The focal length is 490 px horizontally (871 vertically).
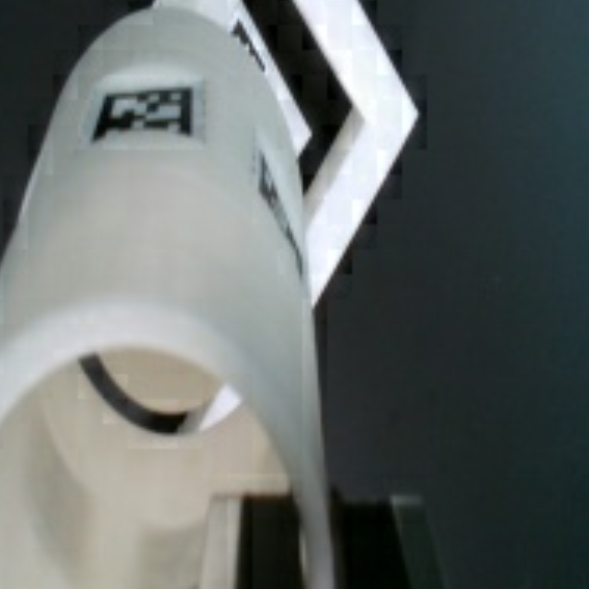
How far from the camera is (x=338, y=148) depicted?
0.272 m

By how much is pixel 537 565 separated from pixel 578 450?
54mm

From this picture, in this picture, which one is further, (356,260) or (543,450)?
(543,450)

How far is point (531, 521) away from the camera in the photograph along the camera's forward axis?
0.345m

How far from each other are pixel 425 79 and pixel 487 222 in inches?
2.54

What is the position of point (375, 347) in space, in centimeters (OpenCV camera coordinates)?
(5.0, 1.9, 30.9)

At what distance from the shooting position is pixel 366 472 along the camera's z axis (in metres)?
0.325

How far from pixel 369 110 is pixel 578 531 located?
23.6cm

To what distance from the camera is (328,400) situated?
312 mm

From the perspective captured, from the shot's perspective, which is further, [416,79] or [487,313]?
[487,313]

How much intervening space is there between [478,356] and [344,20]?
0.506 feet

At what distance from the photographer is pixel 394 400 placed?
1.039 feet

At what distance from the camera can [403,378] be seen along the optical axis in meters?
0.315

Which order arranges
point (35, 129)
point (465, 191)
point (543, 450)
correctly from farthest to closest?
point (543, 450), point (465, 191), point (35, 129)

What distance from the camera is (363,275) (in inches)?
11.76

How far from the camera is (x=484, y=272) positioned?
0.307 metres

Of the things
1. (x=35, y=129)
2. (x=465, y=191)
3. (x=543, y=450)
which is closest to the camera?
(x=35, y=129)

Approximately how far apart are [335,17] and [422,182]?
0.279 feet

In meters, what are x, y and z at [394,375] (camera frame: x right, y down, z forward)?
(0.063, 0.029, 0.313)

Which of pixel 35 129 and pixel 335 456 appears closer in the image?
pixel 35 129

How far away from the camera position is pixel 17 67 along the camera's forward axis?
0.256 m

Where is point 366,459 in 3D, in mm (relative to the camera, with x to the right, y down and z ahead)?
(47, 60, 323)

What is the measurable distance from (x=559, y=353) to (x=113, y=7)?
0.293 meters
